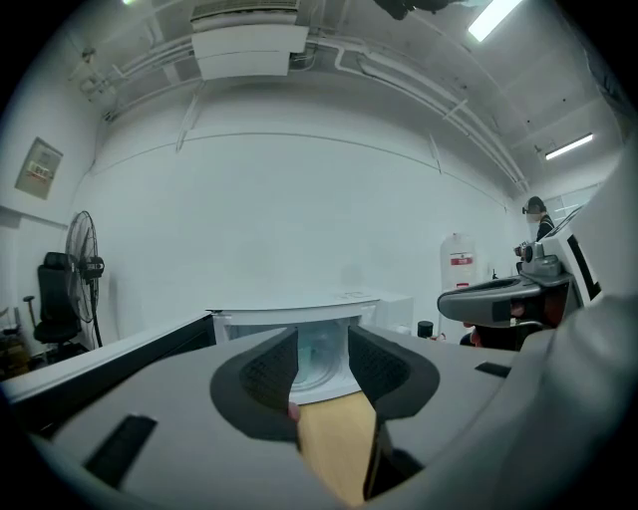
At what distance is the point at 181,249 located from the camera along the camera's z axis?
77.6cm

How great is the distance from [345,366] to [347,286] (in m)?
0.648

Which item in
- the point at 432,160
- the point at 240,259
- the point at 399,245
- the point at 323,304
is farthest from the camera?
the point at 432,160

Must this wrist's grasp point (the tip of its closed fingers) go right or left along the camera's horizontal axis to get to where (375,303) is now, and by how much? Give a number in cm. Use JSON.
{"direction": "right", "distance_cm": 11.3}

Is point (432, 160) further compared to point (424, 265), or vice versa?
point (432, 160)

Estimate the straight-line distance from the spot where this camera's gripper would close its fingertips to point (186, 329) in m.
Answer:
0.192

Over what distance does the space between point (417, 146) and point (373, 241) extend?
4.535 ft

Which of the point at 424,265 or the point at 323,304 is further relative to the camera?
the point at 424,265

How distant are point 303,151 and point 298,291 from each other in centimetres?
101.7

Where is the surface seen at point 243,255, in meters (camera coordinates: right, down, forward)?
(-0.465, 0.010, 0.861)

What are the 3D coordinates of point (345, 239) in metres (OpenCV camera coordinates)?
(0.171, -0.097, 1.003)

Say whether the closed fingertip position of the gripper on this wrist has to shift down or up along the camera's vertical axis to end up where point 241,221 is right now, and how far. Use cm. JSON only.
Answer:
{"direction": "up", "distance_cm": 25.7}

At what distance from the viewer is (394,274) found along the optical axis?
1.056m

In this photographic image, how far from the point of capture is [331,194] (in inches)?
40.14

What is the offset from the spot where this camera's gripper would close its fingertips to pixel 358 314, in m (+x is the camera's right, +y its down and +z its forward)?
(0.072, 0.073, 0.187)

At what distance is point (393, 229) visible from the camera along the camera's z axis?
1096 mm

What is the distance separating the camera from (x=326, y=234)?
980mm

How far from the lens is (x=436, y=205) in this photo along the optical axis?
1.255 m

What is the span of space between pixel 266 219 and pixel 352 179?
0.701 metres

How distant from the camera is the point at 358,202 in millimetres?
1057

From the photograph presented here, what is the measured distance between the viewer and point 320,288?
0.935 meters

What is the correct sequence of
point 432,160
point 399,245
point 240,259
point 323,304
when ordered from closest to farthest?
point 323,304 → point 240,259 → point 399,245 → point 432,160

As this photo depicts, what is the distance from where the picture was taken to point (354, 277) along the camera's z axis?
3.241 feet

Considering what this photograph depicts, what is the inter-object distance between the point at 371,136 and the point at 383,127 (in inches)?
12.14

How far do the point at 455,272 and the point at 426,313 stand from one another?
0.437 m

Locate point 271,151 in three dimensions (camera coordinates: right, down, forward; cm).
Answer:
(-35.9, -75.9, 96.5)

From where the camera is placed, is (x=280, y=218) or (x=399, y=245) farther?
(x=399, y=245)
